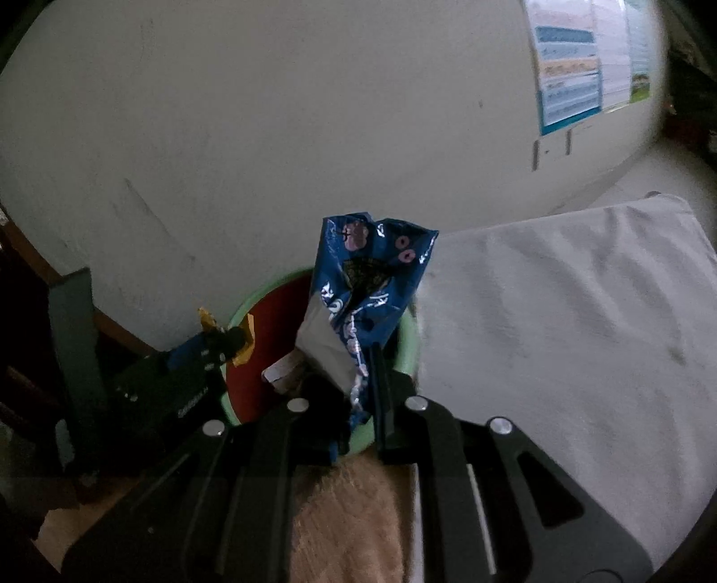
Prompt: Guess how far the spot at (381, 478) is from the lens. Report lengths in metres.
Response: About 0.200 metres from the camera.

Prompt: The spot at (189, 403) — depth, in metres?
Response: It's about 0.110 metres away.

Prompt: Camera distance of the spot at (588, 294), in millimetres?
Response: Roughly 218 millimetres.

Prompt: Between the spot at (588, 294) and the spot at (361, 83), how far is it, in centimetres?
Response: ~39.6 centimetres

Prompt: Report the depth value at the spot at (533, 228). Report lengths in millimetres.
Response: It's roughly 292 millimetres from the lens.

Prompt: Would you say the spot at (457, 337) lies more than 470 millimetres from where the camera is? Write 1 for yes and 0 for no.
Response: 0

